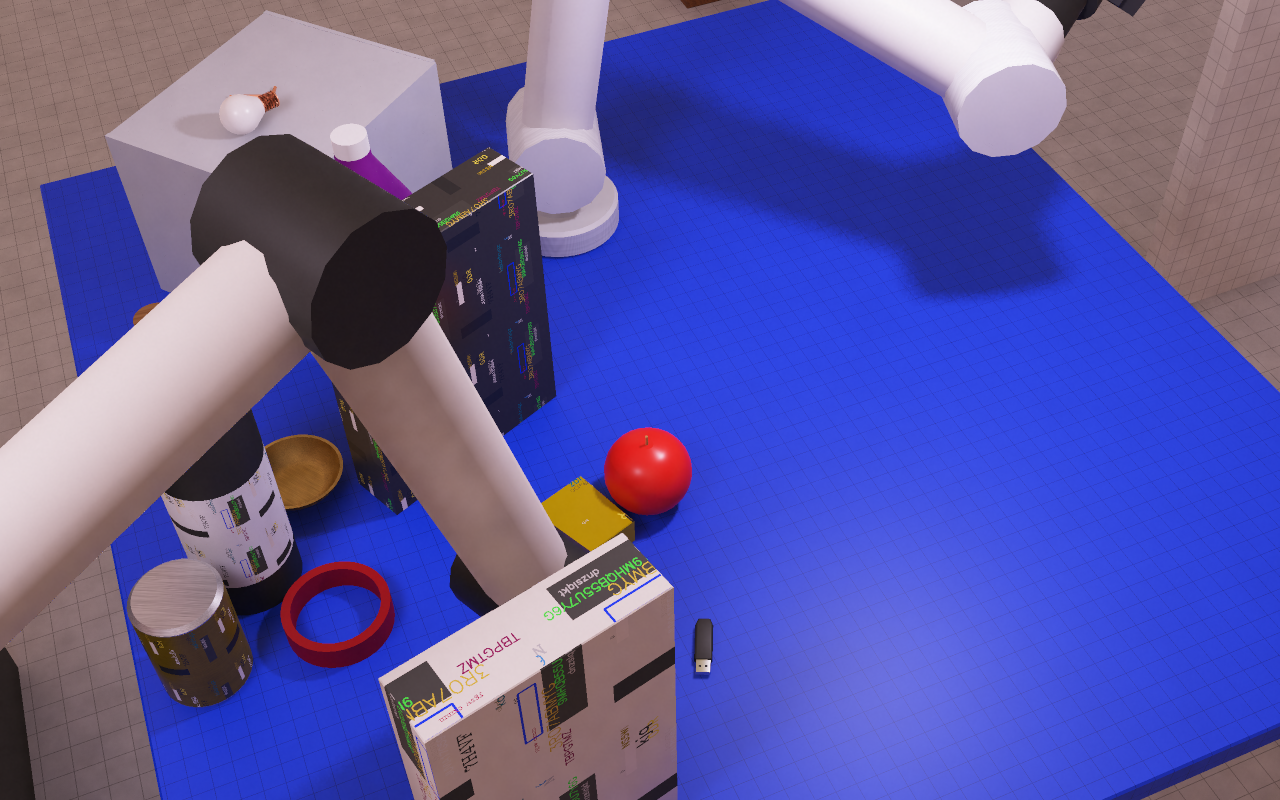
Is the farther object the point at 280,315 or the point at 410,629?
the point at 410,629

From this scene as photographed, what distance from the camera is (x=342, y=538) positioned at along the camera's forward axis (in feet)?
4.174

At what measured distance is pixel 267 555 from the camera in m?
1.180

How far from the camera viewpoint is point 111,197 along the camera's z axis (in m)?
1.619

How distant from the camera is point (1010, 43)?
48.63 inches

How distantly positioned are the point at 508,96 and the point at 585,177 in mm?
324

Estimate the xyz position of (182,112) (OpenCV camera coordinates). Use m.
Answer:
(-0.448, -0.281, 1.388)

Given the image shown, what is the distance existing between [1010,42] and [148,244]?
0.872m

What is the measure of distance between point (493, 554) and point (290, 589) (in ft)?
1.144

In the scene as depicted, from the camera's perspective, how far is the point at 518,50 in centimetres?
331.6

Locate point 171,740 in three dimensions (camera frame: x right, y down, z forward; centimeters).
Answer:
(-37.5, 27.3, 113.7)

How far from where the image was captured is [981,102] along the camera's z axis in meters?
1.236

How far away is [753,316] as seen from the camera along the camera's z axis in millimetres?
1455

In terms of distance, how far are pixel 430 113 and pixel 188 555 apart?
0.532 meters

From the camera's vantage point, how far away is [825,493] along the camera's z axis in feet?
4.239

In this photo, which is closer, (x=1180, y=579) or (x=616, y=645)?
(x=616, y=645)
